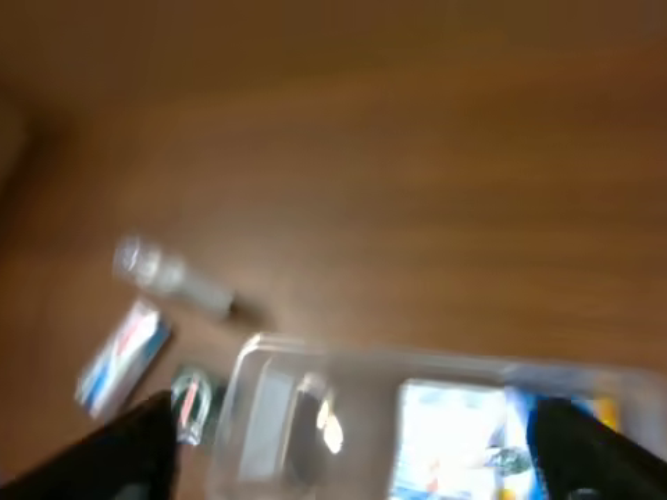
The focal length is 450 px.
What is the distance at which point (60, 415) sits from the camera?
1.887ft

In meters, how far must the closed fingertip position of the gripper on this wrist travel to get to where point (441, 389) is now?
0.300

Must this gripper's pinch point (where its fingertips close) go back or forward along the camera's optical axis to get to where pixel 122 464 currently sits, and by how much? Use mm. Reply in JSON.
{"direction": "back", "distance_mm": 21}

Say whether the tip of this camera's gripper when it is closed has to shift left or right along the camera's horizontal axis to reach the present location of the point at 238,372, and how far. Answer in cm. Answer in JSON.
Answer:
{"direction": "left", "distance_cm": 8.8}

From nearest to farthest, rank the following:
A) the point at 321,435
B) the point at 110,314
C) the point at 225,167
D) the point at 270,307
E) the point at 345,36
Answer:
the point at 321,435 < the point at 270,307 < the point at 345,36 < the point at 110,314 < the point at 225,167

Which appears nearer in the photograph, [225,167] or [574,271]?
[574,271]

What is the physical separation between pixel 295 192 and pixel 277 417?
0.283m

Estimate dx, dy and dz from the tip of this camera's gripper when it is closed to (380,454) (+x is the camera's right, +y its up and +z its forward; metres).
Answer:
(0.036, -0.152, 0.313)

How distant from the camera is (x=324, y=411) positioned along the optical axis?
447mm

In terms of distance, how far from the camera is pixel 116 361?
0.543 meters

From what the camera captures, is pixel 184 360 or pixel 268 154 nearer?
pixel 184 360

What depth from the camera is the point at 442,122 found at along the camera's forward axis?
555 millimetres

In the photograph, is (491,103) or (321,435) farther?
(491,103)

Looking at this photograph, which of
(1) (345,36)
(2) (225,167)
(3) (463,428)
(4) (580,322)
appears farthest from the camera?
(2) (225,167)

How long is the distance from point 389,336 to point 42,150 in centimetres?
80.3

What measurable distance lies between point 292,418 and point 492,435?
0.661 feet

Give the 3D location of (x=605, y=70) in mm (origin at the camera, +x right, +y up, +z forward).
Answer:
(317, 210, 499)

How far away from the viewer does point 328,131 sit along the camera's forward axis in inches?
24.56

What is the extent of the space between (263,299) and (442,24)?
1.273ft

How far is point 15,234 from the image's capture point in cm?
79.6

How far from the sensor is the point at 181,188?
2.257 feet

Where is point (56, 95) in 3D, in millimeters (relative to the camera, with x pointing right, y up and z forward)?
(-478, 268, 810)

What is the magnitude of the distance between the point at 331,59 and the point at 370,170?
0.564ft

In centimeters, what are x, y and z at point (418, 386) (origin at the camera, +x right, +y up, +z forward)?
(7.3, -11.7, 38.0)

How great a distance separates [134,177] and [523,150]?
1.935ft

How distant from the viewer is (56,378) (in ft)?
1.992

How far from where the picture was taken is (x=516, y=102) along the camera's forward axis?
0.527m
